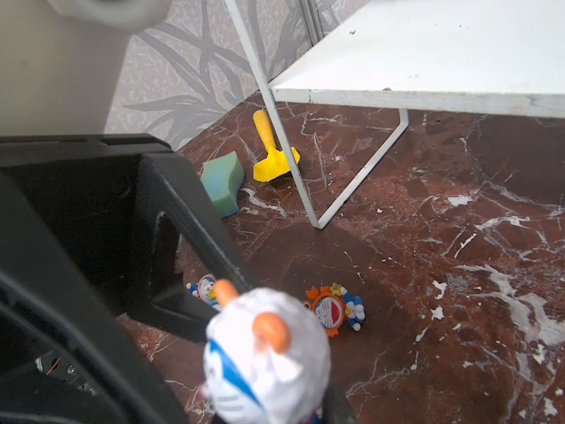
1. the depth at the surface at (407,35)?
250 mm
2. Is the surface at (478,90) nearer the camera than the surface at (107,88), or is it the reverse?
The surface at (107,88)
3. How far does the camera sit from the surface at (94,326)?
70 mm
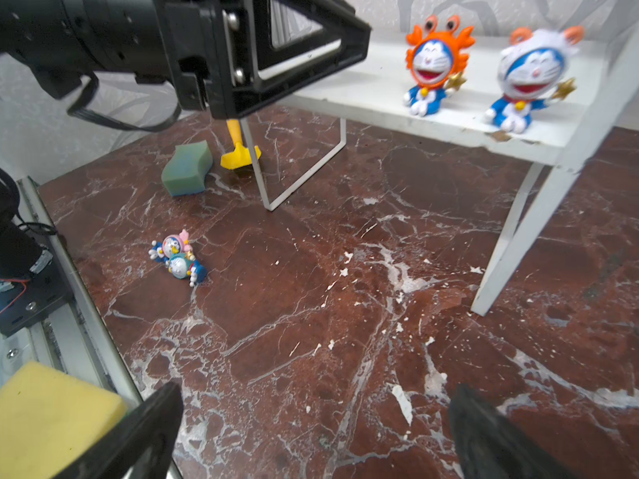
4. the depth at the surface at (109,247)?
380 mm
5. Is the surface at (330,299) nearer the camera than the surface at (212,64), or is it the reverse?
The surface at (212,64)
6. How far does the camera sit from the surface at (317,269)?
320 mm
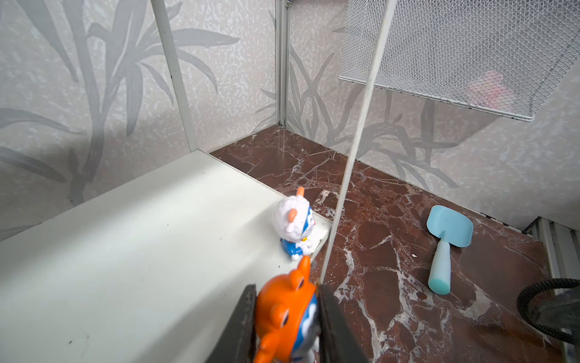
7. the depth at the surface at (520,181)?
429 mm
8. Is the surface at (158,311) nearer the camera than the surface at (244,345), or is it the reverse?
The surface at (244,345)
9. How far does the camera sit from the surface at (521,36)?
339 mm
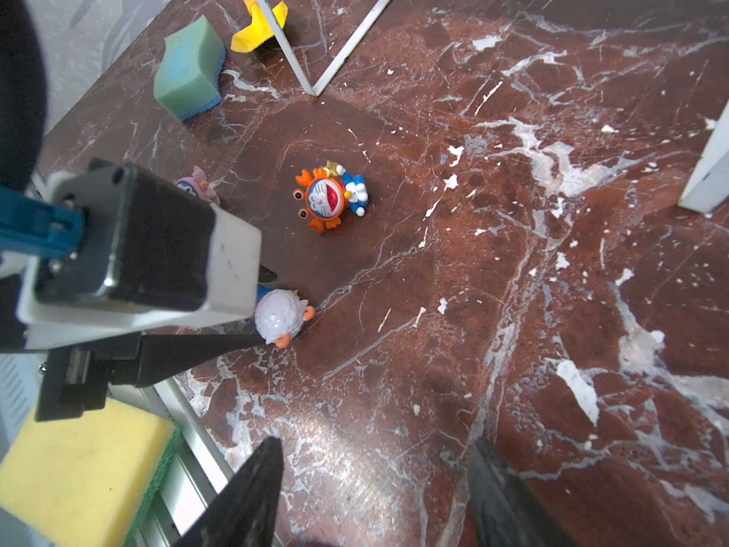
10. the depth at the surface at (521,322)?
162 mm
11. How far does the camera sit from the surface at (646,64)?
191 mm
